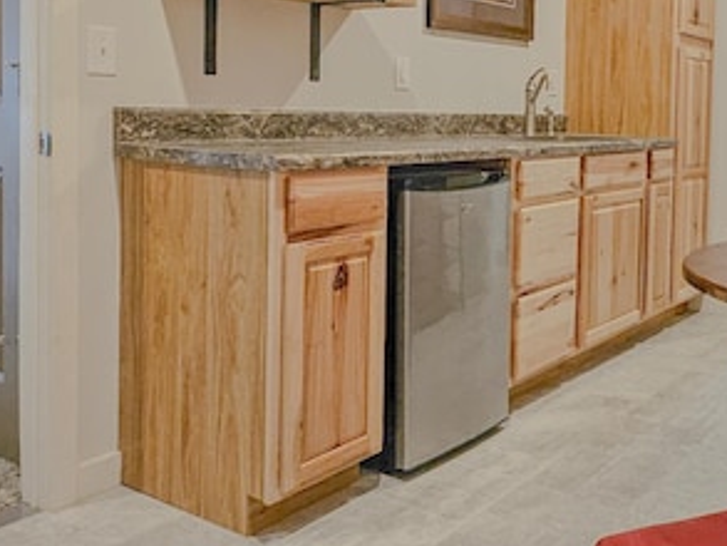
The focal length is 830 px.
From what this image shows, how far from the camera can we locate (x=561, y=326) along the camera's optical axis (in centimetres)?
304

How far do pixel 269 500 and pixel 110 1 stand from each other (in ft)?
4.31

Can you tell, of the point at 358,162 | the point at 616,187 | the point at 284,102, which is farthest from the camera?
the point at 616,187

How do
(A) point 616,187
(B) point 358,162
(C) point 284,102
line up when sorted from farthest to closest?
(A) point 616,187 → (C) point 284,102 → (B) point 358,162

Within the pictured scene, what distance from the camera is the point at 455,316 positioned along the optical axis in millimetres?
2468

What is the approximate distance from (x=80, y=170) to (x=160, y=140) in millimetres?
218

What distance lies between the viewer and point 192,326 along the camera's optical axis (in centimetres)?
224

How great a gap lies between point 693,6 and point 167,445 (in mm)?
3003

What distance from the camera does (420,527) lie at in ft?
7.11

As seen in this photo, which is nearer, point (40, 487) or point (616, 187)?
point (40, 487)

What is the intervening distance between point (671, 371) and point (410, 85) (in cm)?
154

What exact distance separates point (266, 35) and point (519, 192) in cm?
96

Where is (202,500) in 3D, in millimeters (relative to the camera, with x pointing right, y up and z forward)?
(-380, -552, 2285)

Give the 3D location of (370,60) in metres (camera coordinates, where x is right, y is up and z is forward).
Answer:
(0.03, 0.77, 2.98)

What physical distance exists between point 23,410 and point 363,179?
1.04 meters

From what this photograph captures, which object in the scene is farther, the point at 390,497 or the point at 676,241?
the point at 676,241

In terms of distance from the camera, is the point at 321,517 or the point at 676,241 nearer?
the point at 321,517

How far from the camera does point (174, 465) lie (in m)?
2.35

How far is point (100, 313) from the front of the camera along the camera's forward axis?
2.39 metres

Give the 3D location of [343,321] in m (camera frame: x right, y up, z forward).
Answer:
(-0.04, -0.12, 2.19)

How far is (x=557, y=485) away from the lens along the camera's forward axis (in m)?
2.32

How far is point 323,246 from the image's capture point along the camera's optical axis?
2.09 m

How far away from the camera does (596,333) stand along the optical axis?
3.24 m
